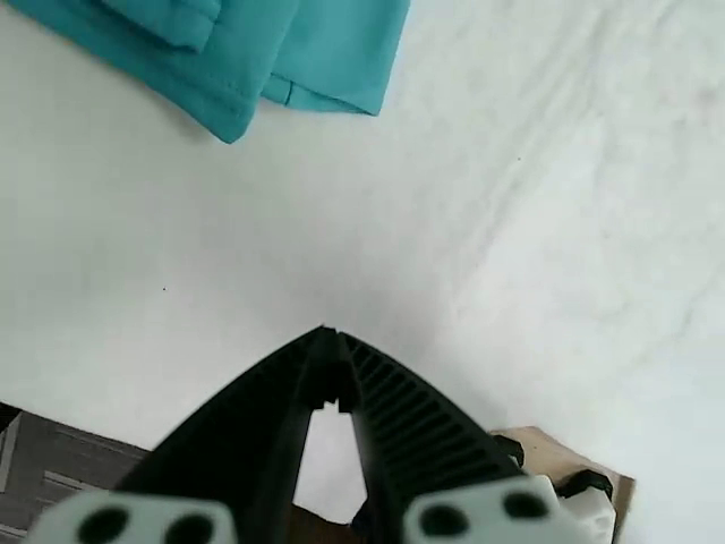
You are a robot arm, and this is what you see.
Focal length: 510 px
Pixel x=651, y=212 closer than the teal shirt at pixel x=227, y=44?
no
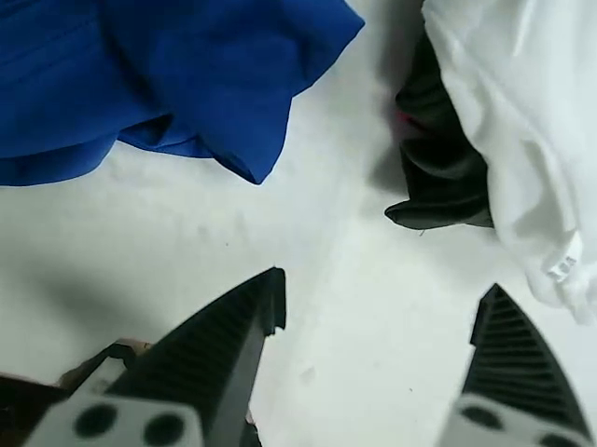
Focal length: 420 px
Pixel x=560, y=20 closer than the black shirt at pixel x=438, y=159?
yes
